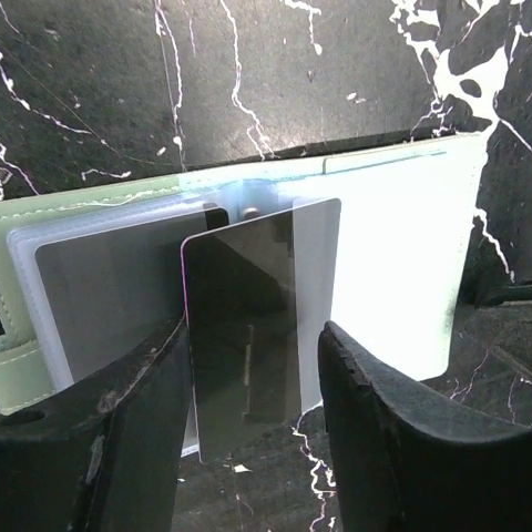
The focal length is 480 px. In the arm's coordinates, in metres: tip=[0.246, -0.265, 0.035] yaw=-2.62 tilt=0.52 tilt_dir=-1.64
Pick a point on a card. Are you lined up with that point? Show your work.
Card: at (257, 263)
Going straight down, the gripper lands at: (253, 327)
Offset right in the image ≈ 0.000 m
Offset up in the image ≈ 0.023 m
Image right, in the arm's axes = (cos(yaw), sin(yaw)) = (cos(-2.62), sin(-2.62)) = (-0.867, -0.498)
Image up, in the arm's axes = (-sin(yaw), cos(yaw)) = (0.498, -0.867)
Move = offset right * image right + offset up * image up = 0.000 * (-0.867, -0.498) + 0.023 * (0.498, -0.867) = (0.011, -0.020) m
New position = tip + move = (0.246, -0.265) + (0.011, -0.020) = (0.257, -0.285) m
Length of the move = sqrt(0.011^2 + (-0.020)^2) = 0.023 m
Lined up (within 0.02 m)? 0.023 >= 0.02, so no
